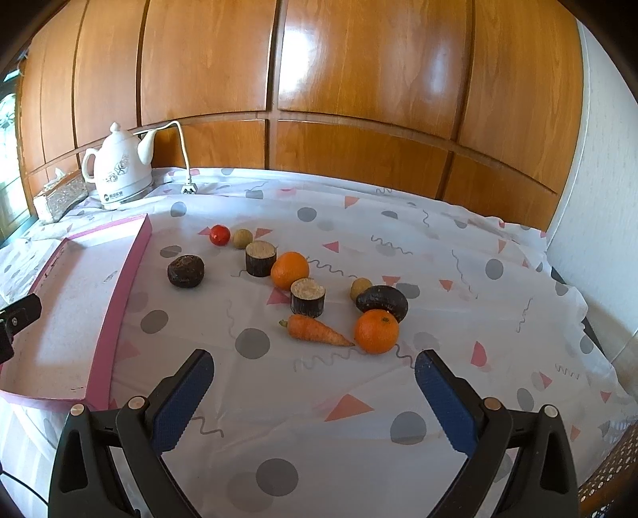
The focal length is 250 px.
Operator: Ranking pixel [290, 479] and pixel [296, 100] by distance from the camera, which comes out farther?
Robot: pixel [296, 100]
Operator: Ranking pixel [220, 445] and pixel [267, 111] by distance from the camera, which comes out farther?
Robot: pixel [267, 111]
Operator: Ranking pixel [328, 470] and pixel [211, 312] by distance from the camera, which comes out farther?
Robot: pixel [211, 312]
Operator: depth of pixel [205, 470]
Robot: about 11.1 cm
Operator: Q: distance between pixel [290, 479] and pixel [211, 312]?
Robot: about 16.3 cm
Operator: Pixel [220, 445] and pixel [296, 100]: distance?
Robot: about 53.2 cm
